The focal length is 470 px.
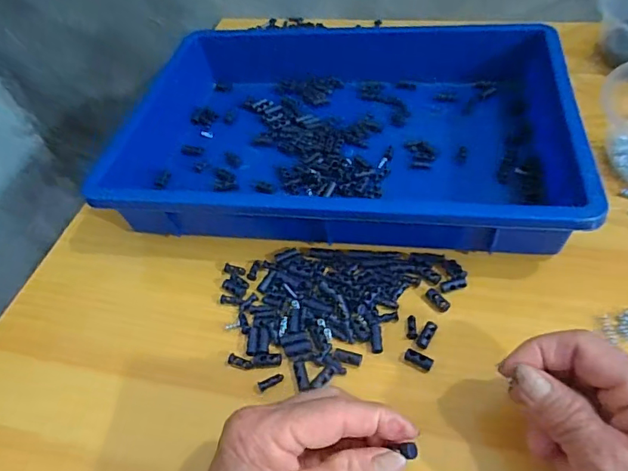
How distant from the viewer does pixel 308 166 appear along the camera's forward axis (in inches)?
16.43

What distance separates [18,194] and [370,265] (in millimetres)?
799

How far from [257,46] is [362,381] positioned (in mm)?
370

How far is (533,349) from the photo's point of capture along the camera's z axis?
9.22 inches

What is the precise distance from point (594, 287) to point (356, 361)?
17.6cm

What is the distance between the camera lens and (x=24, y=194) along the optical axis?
896mm

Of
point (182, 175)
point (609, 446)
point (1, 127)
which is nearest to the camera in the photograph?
point (609, 446)

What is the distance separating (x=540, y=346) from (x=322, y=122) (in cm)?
29.8

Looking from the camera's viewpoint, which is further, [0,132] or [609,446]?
[0,132]

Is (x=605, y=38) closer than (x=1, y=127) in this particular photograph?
Yes

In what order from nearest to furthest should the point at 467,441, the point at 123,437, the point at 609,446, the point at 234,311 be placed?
the point at 609,446 → the point at 467,441 → the point at 123,437 → the point at 234,311

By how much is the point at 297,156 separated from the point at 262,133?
54 mm

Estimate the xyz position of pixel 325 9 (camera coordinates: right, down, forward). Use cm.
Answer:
(1.6, -29.1, 60.2)

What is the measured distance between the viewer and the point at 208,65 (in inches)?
19.26

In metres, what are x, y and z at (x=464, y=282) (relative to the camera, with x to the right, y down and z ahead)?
(0.108, 0.034, 0.329)

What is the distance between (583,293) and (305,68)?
1.146ft

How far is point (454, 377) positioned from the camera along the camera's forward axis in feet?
0.959

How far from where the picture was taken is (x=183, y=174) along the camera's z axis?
1.393ft

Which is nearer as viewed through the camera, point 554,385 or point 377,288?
point 554,385

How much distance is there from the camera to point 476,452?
0.263 m

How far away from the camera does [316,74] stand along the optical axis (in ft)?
1.647

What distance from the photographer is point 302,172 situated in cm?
41.2

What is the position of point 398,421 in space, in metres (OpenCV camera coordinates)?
(0.042, 0.093, 0.232)
